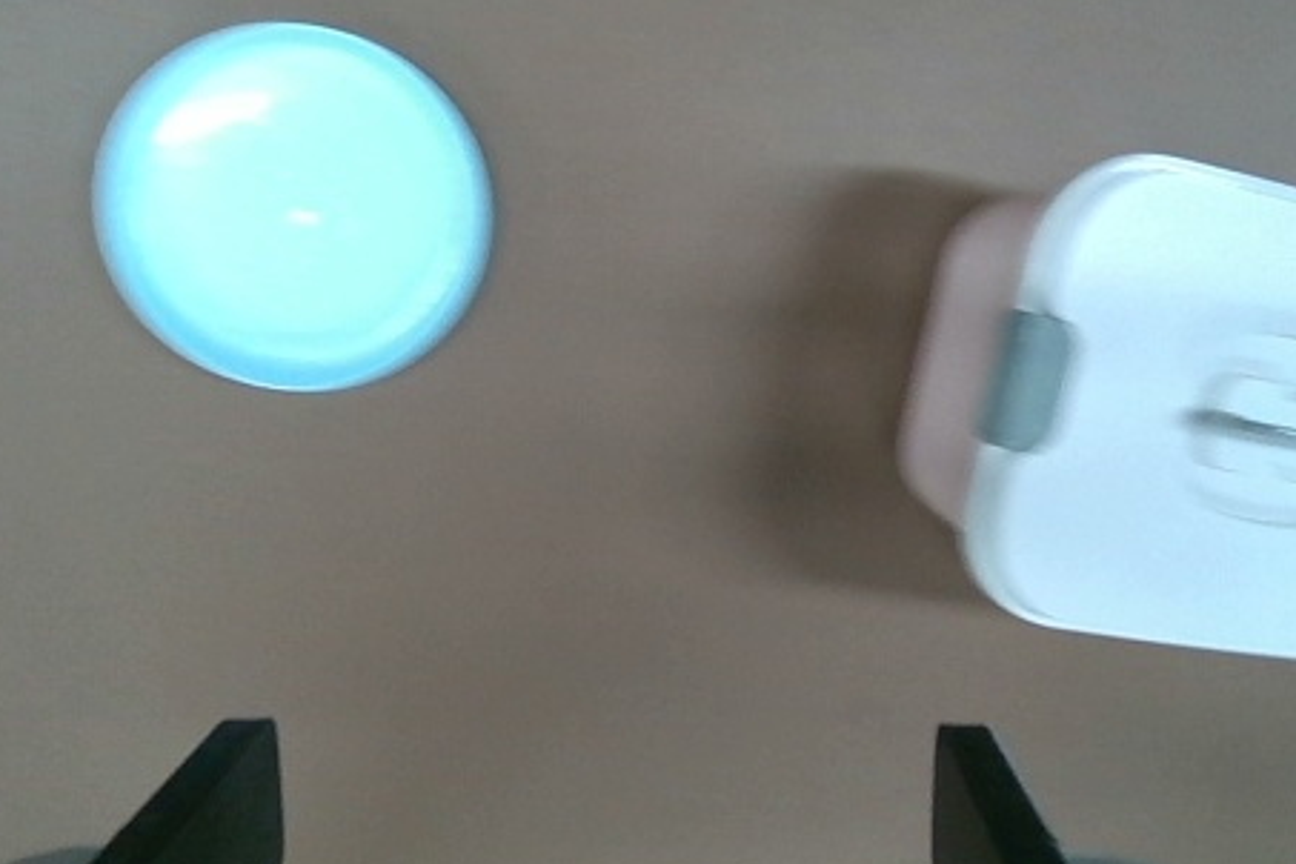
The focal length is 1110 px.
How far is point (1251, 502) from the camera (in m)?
0.566
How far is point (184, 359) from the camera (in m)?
0.578
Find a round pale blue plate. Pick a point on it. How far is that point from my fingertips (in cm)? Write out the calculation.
Where the fingertips would meet: at (606, 786), depth ≈ 16.4 cm
Round pale blue plate: at (296, 213), depth ≈ 57.5 cm
Forward = object depth - fingertip depth = 57.5 - 16.4 = 41.1 cm
Right of the fingertips ≈ -18.7 cm
Down from the fingertips ≈ -14.2 cm
Straight-line distance = sqrt(forward^2 + right^2 + down^2) = sqrt(41.1^2 + (-18.7)^2 + (-14.2)^2) = 47.3 cm
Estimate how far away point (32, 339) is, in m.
0.559
